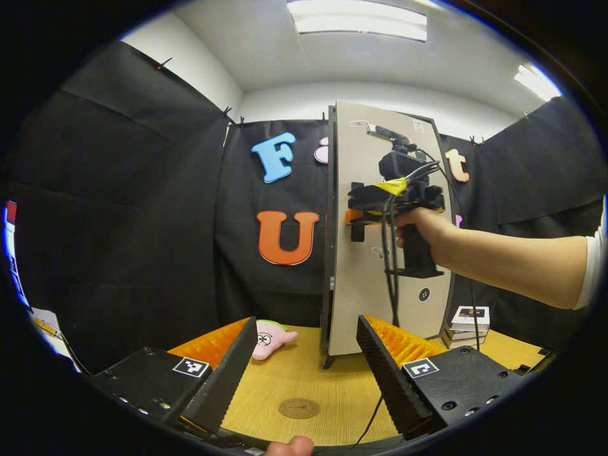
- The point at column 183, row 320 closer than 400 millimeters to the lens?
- no
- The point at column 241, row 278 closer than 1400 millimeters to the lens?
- yes
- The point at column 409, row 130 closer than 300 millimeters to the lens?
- no
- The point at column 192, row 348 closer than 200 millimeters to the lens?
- yes
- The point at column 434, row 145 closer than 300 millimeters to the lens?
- no
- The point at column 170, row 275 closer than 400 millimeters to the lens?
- no
